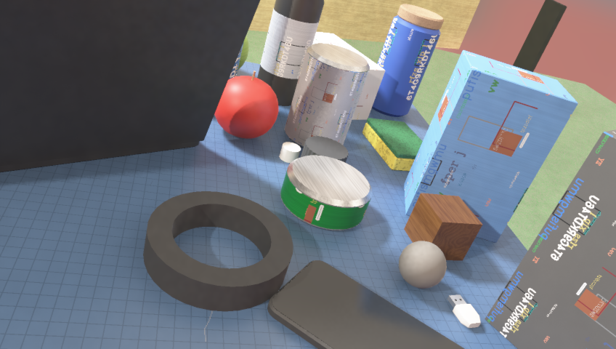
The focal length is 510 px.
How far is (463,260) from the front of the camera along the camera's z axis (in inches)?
19.46

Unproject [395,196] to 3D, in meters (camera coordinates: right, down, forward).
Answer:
(0.096, 0.024, 0.564)

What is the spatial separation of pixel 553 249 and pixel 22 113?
40.8 centimetres

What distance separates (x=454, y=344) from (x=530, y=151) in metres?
0.207

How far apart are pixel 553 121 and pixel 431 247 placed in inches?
6.66

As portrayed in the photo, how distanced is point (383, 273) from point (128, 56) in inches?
10.84

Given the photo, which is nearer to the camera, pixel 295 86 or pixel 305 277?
pixel 305 277

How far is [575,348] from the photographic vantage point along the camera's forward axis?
373 millimetres

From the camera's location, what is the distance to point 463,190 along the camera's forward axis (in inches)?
20.24

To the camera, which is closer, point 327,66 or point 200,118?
point 200,118

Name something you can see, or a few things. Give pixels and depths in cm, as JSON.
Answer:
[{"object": "can", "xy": [325, 193], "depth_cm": 46.2}, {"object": "plug", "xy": [464, 311], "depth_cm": 41.8}, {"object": "box", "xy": [489, 139], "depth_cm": 48.5}]

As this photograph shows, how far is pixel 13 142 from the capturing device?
402 millimetres

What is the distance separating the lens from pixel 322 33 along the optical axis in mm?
761

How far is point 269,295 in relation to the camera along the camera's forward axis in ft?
1.241

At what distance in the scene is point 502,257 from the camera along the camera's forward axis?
1.700ft

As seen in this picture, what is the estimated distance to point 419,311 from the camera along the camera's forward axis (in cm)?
41.5

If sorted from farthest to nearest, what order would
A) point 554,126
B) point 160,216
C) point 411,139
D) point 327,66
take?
point 411,139 > point 327,66 > point 554,126 > point 160,216

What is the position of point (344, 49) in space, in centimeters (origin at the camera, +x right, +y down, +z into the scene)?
(4.3, -14.6, 59.9)
